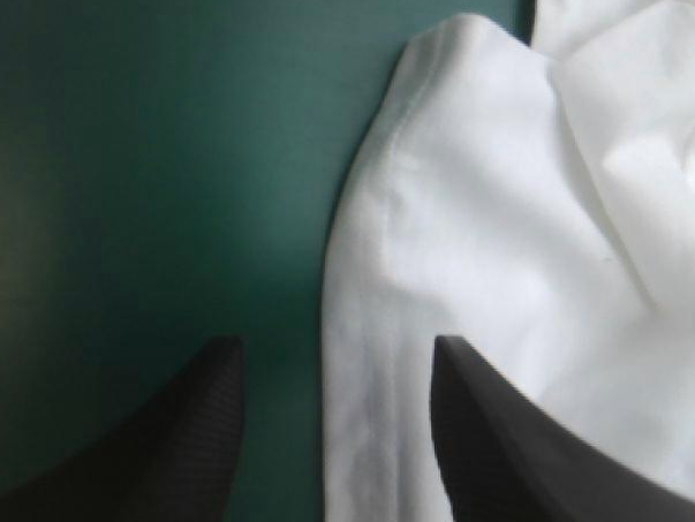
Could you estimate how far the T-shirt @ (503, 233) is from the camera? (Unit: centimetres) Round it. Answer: ~17 centimetres
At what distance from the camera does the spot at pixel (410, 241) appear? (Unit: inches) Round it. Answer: ~6 inches
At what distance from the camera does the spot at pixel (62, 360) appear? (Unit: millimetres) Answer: ~150 millimetres
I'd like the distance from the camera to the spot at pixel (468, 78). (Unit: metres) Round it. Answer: ~0.16 metres
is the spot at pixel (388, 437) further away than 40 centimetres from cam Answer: No
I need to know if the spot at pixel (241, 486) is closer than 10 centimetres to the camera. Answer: No
